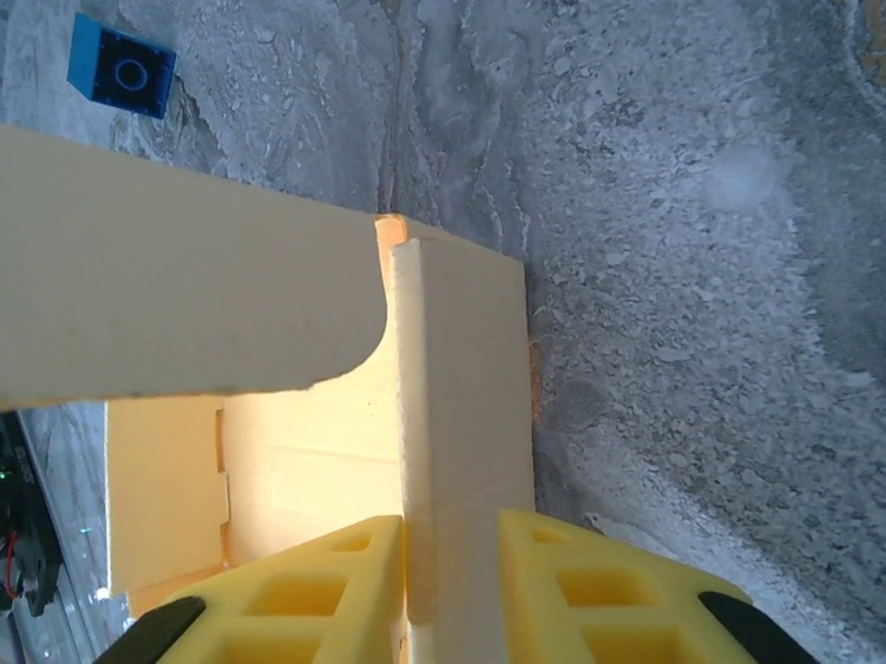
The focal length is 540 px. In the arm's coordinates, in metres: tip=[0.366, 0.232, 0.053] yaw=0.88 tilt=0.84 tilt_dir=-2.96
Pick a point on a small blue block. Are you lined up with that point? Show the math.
Small blue block: at (118, 69)
Where the gripper would land, going straight down: (450, 537)
Offset right in the picture ≈ -0.202 m
Offset up in the picture ≈ 0.166 m
Picture right, in the arm's axes = (cos(yaw), sin(yaw)) = (cos(0.88), sin(0.88)) = (0.637, 0.771)
Picture up, in the arm's axes = (-sin(yaw), cos(yaw)) = (-0.771, 0.637)
Move = offset right · picture right + offset up · picture up = -0.202 · (0.637, 0.771) + 0.166 · (-0.771, 0.637) = (-0.257, -0.050) m
New position = tip + move = (0.366, 0.232) + (-0.257, -0.050) = (0.109, 0.182) m
Distance to move = √((-0.257)² + (-0.050)²) = 0.262 m
Lined up (within 0.02 m)? 0.262 ≥ 0.02, so no
